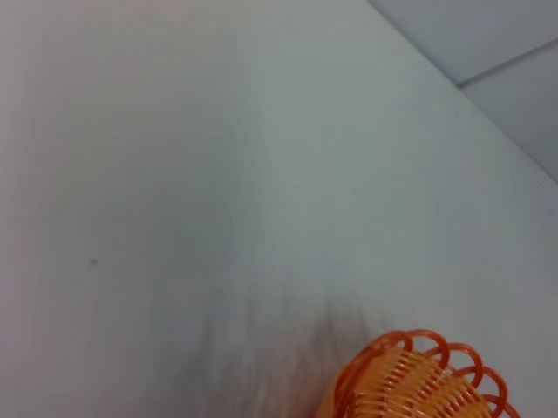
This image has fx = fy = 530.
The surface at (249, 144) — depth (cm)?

24.5 centimetres.

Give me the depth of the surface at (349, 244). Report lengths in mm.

283 millimetres.

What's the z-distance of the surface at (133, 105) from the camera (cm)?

20.1 centimetres.

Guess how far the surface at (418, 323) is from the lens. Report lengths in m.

0.313 metres.

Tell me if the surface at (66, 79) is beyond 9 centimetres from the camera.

Yes.

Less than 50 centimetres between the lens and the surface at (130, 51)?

Yes.

